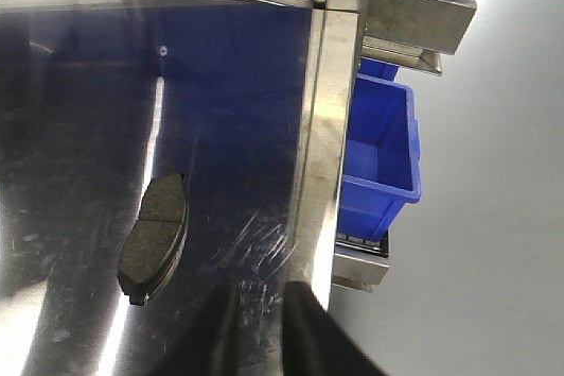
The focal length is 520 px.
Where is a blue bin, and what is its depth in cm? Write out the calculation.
Pixel: (379, 117)
Opposite edges: (375, 241), (392, 83)
Size in pixels = √((392 − 375)² + (241 − 83)²) = 159 px
Physical size ≈ 35.5 cm
Distance from the camera = focal length × physical size / size in pixels = 520 × 35.5 / 159 = 116.1 cm
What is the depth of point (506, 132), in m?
1.669
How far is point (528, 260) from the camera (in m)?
1.356
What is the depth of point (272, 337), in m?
0.333
